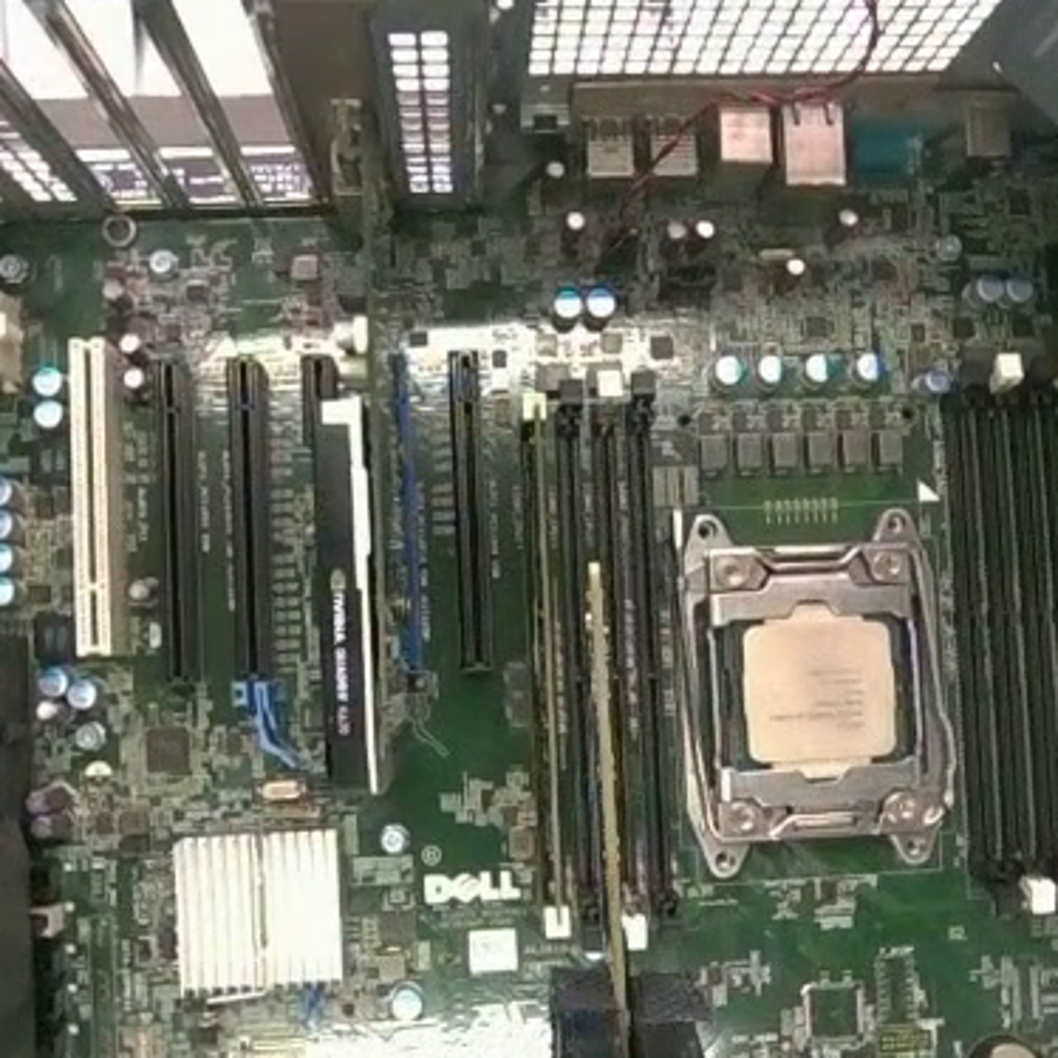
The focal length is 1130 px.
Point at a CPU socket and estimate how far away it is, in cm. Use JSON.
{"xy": [818, 734], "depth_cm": 31.6}
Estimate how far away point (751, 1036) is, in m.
0.32
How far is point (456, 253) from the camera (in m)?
0.32
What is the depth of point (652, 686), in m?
0.32
